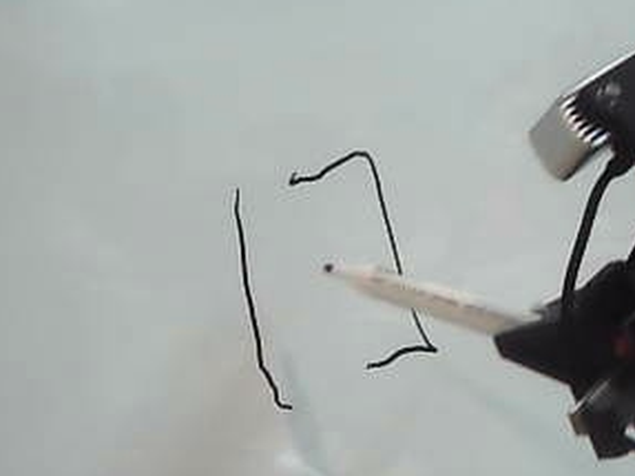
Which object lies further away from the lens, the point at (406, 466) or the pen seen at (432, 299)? The point at (406, 466)
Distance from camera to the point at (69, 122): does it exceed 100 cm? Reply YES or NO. NO
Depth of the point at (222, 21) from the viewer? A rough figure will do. 52 cm
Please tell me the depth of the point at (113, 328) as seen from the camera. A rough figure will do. 49 cm
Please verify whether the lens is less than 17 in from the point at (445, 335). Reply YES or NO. NO
